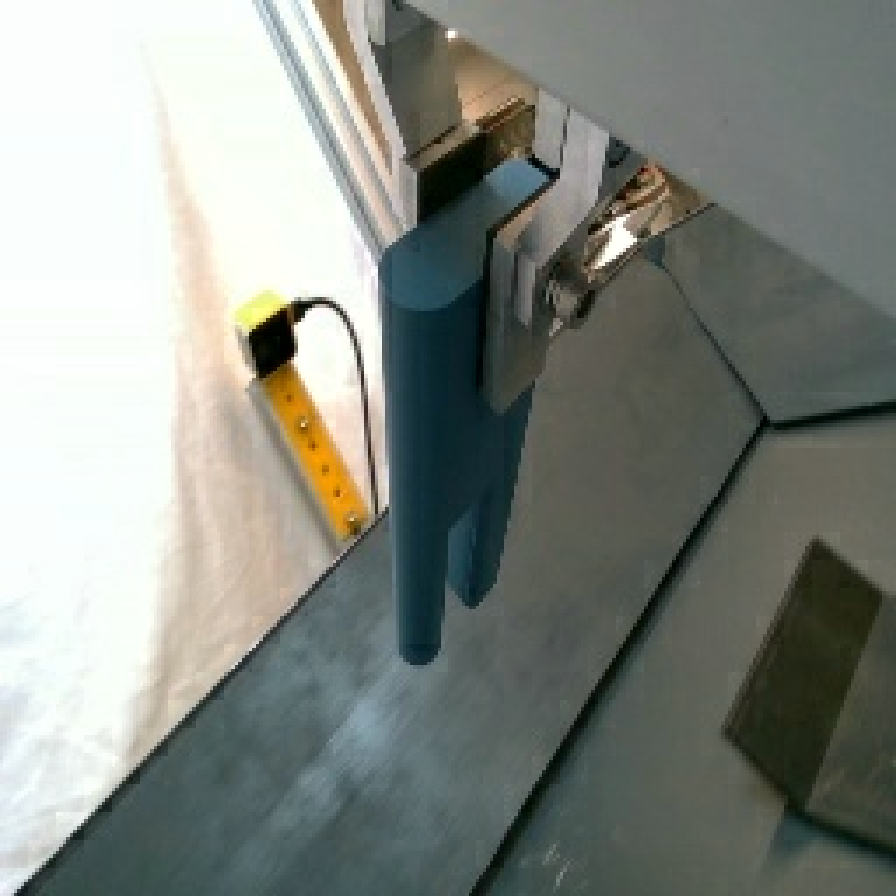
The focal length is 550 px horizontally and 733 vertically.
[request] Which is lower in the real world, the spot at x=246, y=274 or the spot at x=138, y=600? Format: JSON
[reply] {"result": "spot at x=138, y=600"}
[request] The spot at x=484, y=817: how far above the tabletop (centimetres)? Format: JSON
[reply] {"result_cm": 2.0}
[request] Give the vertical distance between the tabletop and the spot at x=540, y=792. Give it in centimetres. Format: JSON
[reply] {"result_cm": 0.0}
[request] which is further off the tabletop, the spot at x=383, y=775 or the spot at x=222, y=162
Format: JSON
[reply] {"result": "spot at x=222, y=162"}
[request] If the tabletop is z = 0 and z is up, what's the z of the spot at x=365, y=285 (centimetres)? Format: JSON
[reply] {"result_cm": 29.0}
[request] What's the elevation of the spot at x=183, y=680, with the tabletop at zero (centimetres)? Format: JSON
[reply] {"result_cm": 15.6}
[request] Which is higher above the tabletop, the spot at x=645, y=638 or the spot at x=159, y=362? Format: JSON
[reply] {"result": "spot at x=159, y=362"}
